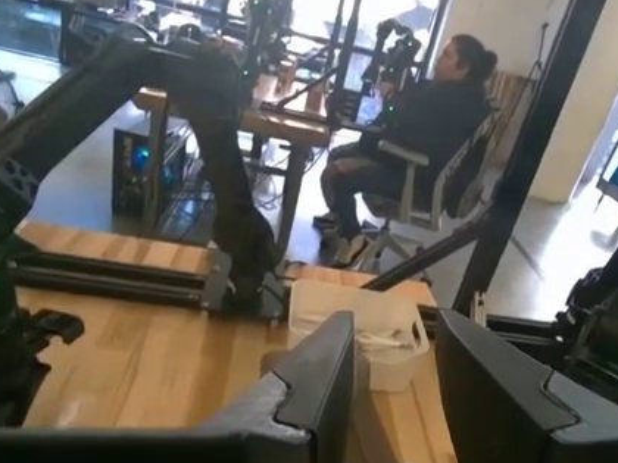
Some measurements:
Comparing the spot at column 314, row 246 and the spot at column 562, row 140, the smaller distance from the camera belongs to the spot at column 314, row 246.
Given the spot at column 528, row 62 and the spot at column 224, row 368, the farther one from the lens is the spot at column 528, row 62.
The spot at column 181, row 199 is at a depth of 2.76 m.
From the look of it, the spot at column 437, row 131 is 2.21 m from the camera.
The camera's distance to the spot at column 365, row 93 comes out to 2.42 m.
